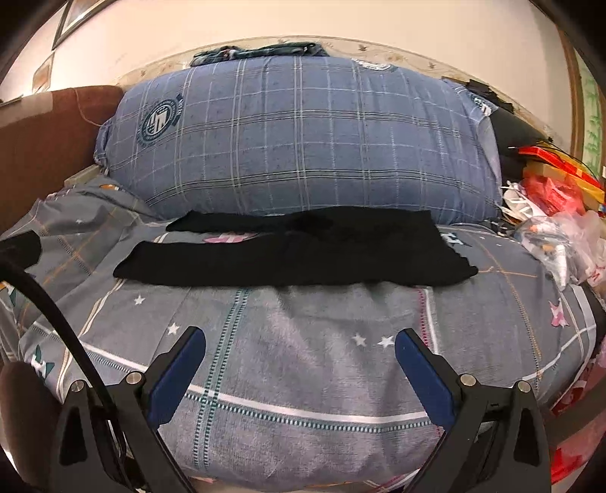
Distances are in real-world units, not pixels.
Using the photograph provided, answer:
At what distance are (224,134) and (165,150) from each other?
0.173 metres

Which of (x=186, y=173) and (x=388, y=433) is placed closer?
(x=388, y=433)

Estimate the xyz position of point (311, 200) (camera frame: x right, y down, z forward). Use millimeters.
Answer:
(27, -147, 545)

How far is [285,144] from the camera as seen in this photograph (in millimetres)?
502

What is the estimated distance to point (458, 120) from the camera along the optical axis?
470mm

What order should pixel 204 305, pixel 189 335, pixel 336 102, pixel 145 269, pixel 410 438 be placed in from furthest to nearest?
pixel 336 102, pixel 145 269, pixel 204 305, pixel 410 438, pixel 189 335

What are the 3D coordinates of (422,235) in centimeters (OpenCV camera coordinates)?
(22.1, -4.7, 37.6)

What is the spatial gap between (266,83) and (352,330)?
586 millimetres

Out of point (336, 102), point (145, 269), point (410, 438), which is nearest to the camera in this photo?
point (410, 438)

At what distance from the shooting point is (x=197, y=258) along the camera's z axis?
0.338 m

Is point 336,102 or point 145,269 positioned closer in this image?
point 145,269

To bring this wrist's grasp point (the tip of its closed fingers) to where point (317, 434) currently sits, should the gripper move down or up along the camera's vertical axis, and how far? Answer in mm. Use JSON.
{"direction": "down", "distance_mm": 111}

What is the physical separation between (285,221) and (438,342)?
30.3 cm

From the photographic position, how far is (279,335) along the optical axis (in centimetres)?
23.5

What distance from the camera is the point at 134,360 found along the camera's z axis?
0.648 ft

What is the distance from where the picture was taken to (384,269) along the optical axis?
30.1 centimetres

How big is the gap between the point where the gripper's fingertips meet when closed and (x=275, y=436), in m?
0.120

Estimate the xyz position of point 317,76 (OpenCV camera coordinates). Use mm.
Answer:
(45, -475, 459)

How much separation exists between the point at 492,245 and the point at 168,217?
2.702 ft

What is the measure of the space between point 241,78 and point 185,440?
28.06 inches

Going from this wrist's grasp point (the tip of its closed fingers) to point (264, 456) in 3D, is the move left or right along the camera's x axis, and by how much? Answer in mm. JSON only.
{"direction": "left", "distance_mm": 32}

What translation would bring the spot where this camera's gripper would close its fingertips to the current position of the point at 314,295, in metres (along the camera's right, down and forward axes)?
(0.016, 0.005, 0.151)

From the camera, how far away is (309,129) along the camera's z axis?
493mm

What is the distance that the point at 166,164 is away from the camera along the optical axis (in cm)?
50.3

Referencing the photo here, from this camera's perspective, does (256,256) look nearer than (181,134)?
Yes

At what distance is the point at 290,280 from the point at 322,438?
0.623 feet

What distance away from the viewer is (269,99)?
0.472 metres
